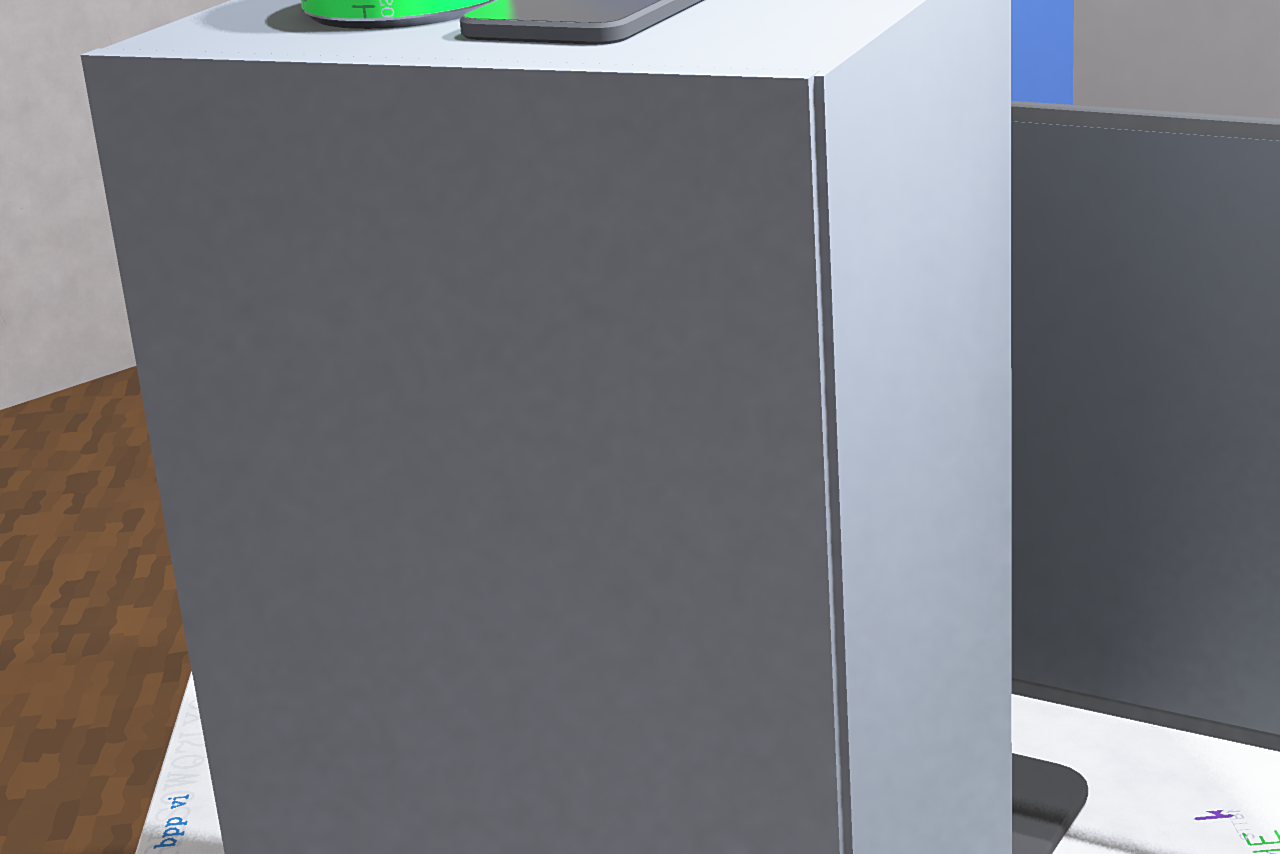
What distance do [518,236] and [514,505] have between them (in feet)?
0.370

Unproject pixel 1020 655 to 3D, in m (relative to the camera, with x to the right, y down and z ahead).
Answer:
(0.221, 0.133, 1.194)

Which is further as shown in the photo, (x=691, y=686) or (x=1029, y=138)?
(x=1029, y=138)

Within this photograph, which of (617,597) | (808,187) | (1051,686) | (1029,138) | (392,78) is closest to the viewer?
(808,187)

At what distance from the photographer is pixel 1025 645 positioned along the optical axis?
3.903ft

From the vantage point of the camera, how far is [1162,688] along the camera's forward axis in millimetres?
1154

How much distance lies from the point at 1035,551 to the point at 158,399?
526 millimetres

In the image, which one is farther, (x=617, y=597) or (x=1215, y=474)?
(x=1215, y=474)

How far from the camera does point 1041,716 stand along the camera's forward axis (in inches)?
54.62

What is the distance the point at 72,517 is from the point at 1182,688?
2545mm

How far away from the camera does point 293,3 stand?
2.886 ft

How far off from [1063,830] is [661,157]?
67.8 cm

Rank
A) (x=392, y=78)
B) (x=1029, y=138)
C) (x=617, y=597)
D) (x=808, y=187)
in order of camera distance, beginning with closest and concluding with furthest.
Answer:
(x=808, y=187) < (x=392, y=78) < (x=617, y=597) < (x=1029, y=138)

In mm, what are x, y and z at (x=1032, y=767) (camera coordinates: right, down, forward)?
(251, 218, 1313)

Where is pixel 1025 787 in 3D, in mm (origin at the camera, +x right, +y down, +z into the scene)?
(243, 227, 1293)

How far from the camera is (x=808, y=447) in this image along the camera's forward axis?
2.447 feet

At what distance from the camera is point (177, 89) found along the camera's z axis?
2.618ft

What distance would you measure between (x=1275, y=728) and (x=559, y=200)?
1.934ft

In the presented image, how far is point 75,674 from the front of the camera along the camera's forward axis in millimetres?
2882

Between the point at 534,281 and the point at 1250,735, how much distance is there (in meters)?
0.575

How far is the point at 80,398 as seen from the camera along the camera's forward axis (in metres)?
3.870

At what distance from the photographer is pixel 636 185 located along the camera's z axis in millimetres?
733

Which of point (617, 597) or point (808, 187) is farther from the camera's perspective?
point (617, 597)
